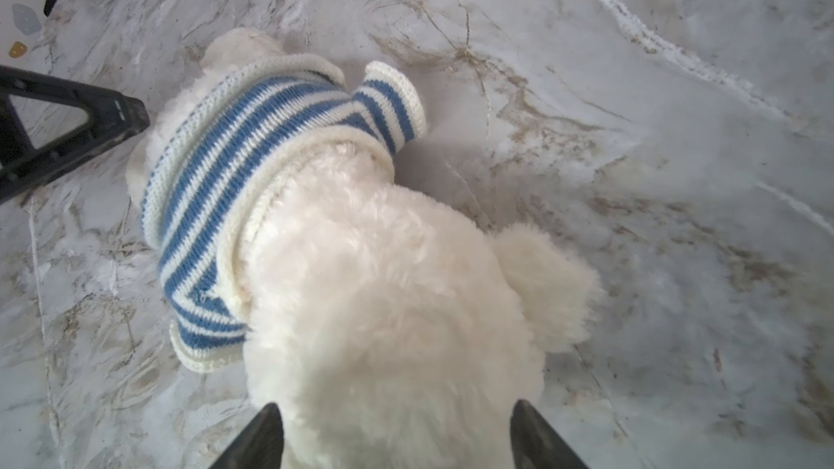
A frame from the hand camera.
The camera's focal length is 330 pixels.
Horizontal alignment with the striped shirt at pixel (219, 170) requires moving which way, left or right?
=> Left
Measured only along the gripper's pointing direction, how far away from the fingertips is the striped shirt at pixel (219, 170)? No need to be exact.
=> Roughly 8 cm
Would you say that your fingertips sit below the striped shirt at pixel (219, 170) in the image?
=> Yes
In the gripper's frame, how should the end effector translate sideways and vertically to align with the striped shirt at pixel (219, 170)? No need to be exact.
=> 8 cm left / 4 cm up
